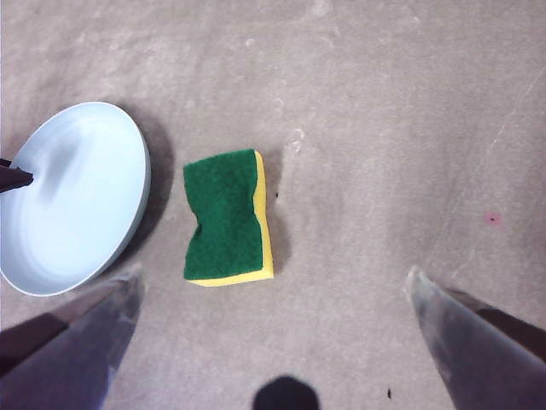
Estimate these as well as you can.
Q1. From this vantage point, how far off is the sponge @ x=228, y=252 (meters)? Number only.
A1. 0.282

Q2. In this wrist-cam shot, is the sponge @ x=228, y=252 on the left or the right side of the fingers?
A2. left

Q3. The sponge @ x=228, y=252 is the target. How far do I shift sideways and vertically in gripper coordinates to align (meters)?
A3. left: 0.037; down: 0.063

